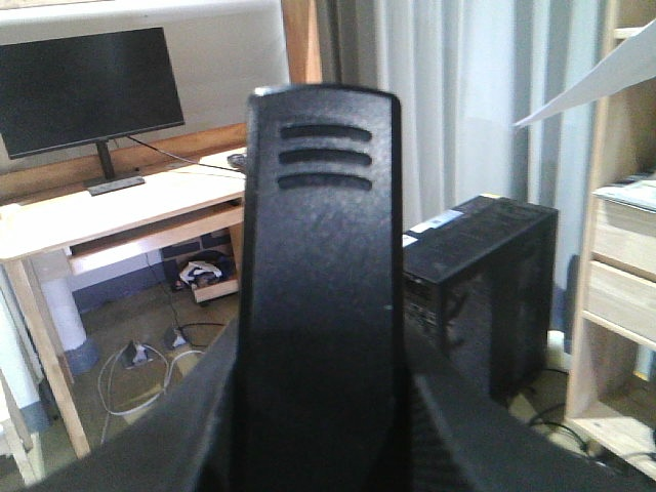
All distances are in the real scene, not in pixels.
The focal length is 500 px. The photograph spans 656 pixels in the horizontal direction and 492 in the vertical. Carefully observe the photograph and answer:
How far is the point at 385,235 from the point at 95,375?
6.416 feet

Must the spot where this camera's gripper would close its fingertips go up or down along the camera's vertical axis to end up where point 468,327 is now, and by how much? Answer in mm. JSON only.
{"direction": "down", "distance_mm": 229}

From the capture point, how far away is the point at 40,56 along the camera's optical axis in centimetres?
136.1

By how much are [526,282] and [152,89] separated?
1212 mm

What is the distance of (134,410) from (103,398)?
15.5 cm

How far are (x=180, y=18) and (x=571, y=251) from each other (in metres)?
1.70

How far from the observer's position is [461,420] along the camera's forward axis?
73 millimetres

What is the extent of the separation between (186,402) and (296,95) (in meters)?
0.06

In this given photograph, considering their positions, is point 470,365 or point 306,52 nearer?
point 470,365

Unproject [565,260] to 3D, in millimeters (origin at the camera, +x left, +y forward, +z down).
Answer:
(-777, 1602, 118)

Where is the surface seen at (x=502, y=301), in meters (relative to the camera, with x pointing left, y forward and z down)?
(-0.491, 1.349, 0.208)

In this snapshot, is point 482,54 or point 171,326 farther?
point 171,326

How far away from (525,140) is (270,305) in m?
1.67

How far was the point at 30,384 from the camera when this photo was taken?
1.54m

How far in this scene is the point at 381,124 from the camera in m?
0.10

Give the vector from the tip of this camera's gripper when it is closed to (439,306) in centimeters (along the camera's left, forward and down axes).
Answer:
(-28.0, 104.7, 16.2)

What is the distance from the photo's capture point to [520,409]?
149.4 cm

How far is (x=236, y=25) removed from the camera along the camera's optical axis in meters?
2.22

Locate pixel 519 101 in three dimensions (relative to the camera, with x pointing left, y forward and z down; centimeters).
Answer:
(-61.4, 155.4, -36.7)

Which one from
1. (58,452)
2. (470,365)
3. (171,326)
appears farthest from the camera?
(171,326)

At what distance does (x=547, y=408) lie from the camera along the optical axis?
1484mm

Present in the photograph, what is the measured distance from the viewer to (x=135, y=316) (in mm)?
2124

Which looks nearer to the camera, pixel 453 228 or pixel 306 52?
pixel 453 228

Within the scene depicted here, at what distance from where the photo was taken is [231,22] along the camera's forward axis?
2.21m

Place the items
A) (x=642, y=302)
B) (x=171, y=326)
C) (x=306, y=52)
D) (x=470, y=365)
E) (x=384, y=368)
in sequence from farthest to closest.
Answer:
(x=171, y=326)
(x=306, y=52)
(x=470, y=365)
(x=642, y=302)
(x=384, y=368)

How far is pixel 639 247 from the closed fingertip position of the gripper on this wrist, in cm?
113.9

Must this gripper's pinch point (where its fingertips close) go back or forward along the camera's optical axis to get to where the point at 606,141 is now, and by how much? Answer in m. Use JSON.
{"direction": "forward", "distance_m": 0.929}
